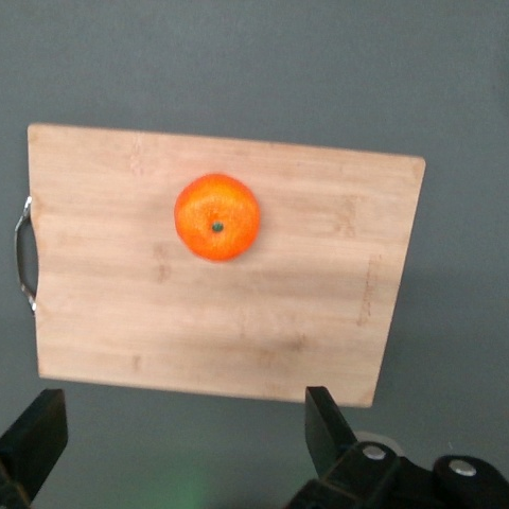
How much should the claw move across and up or down to aim at the orange in mm?

right 12 millimeters, up 87 millimeters

I need the distance from the fingertips to the wooden cutting board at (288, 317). Answer in mm.

~228 millimeters

how far till the fingertips are even with the orange
Answer in mm.

~140 millimeters

